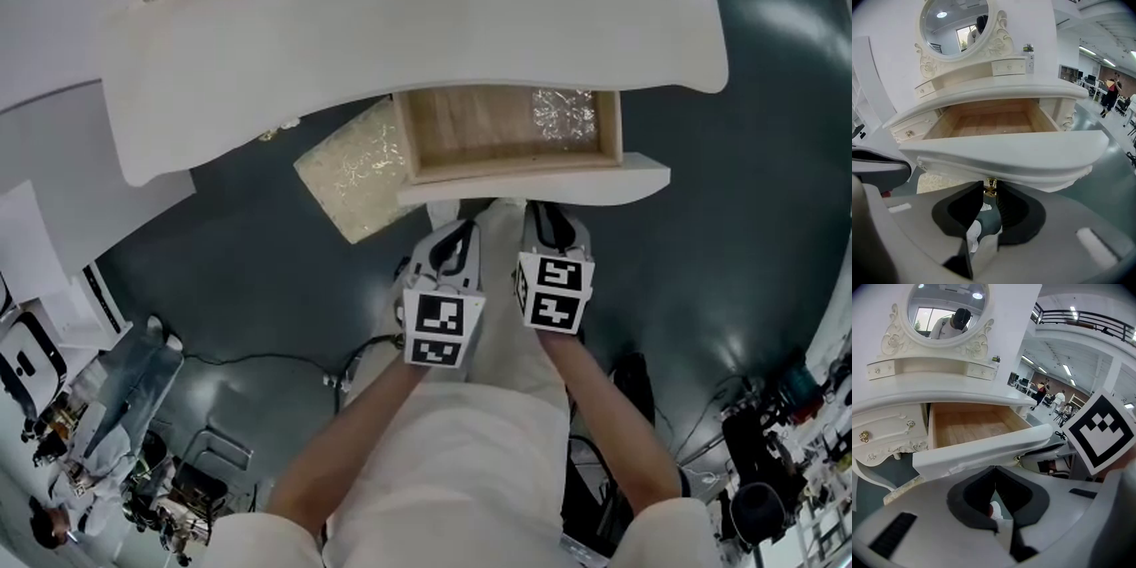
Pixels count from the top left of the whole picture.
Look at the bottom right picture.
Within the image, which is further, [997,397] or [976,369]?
[976,369]

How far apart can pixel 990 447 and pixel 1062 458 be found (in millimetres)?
107

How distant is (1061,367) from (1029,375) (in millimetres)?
2164

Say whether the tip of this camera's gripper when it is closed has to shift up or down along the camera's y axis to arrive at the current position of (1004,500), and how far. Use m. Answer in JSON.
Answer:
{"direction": "down", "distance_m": 0.040}

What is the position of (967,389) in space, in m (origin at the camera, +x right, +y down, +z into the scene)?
(-0.076, -0.105, 0.225)

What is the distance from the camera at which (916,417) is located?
184 mm

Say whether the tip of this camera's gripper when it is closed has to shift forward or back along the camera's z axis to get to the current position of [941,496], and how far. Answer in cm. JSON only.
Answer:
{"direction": "back", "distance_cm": 6.6}

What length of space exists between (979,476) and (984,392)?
0.779ft

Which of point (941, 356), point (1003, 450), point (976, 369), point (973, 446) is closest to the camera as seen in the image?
point (973, 446)

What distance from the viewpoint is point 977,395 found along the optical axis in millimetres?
225

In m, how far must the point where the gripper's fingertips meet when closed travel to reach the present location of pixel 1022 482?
0.049

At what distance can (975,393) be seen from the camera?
22.2 cm

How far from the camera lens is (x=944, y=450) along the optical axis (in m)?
0.109

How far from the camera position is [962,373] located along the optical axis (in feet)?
1.480

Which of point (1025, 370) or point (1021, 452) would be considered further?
point (1025, 370)

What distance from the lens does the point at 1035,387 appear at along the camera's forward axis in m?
5.139

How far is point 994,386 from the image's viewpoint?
1.231 ft

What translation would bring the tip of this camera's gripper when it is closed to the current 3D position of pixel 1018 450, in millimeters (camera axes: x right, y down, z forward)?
(44, -2, 59)

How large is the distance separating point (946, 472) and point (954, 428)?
195 millimetres

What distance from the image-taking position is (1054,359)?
300.9 cm

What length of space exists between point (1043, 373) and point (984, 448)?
6.730 meters

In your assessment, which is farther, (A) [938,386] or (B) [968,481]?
(A) [938,386]

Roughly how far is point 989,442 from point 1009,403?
191 millimetres

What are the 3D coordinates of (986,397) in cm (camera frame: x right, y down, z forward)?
(-2.2, -8.4, 23.9)

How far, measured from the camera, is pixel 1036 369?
4.684 meters

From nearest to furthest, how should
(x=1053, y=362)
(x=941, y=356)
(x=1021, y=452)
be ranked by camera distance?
(x=1021, y=452) < (x=941, y=356) < (x=1053, y=362)

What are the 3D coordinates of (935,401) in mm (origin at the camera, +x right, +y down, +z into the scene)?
(-143, -61, 179)
